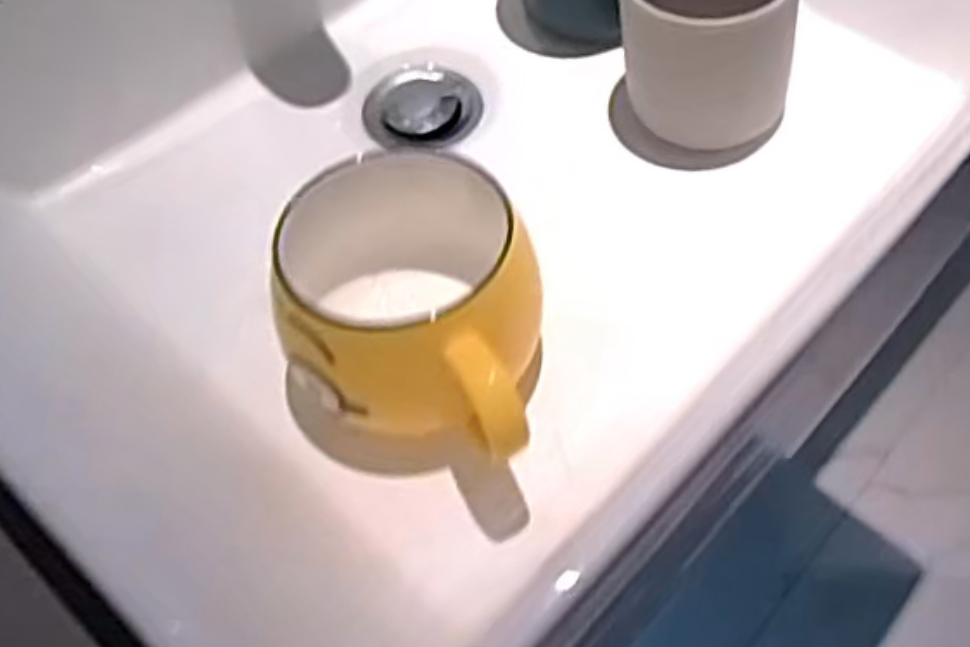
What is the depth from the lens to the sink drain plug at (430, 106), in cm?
53.4
